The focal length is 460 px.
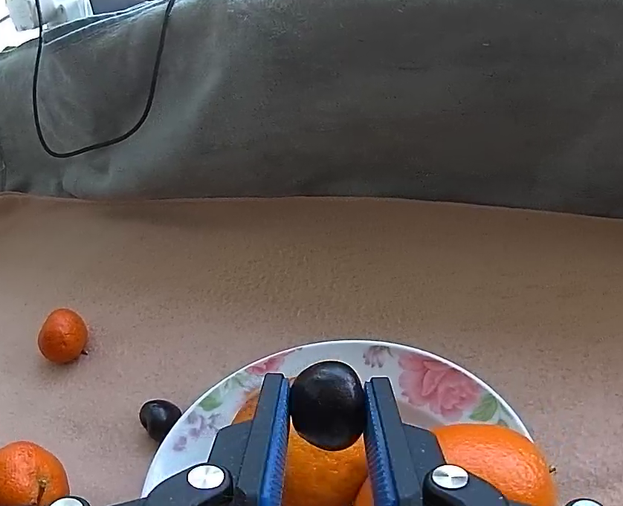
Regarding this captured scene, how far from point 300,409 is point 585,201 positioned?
0.937ft

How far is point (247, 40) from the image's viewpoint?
288 millimetres

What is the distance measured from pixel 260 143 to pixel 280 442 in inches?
10.79

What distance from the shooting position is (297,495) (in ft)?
0.500

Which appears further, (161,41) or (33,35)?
(33,35)

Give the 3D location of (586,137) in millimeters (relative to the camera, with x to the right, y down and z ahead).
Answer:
(184, -80, 262)

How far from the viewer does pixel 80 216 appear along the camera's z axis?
457mm

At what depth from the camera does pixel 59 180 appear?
1.582 ft

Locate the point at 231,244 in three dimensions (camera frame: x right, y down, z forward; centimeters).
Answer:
(-6.4, -0.7, 36.7)

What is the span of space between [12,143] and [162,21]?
0.300m

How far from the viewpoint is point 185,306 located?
12.71 inches

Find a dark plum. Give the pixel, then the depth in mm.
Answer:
[325,406], 109 mm

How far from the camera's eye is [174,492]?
72 millimetres

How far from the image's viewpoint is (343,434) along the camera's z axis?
10.9cm

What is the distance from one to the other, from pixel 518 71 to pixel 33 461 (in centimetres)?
32.8

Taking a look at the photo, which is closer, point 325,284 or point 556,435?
point 556,435

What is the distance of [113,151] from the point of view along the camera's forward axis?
1.324 ft

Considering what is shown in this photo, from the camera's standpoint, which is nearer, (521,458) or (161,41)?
(521,458)
